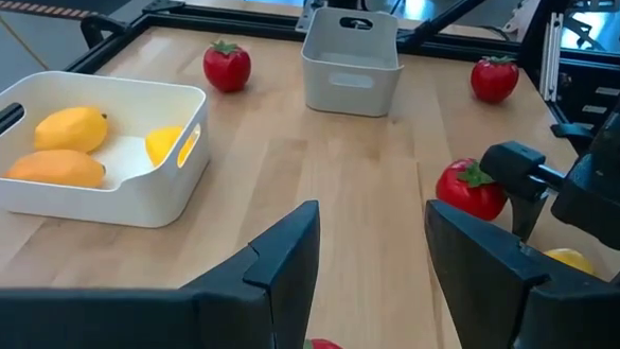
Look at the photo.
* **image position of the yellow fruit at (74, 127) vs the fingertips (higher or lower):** higher
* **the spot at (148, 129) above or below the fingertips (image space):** above
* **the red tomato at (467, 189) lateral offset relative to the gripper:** right: 110 millimetres
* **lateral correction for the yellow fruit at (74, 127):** left: 294 millimetres
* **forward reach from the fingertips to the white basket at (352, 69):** 363 millimetres
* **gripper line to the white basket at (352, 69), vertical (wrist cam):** up: 15 millimetres
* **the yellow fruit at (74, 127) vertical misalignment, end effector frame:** down: 35 millimetres
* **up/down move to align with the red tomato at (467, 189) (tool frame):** down: 80 millimetres
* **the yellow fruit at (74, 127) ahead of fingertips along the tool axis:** 255 millimetres
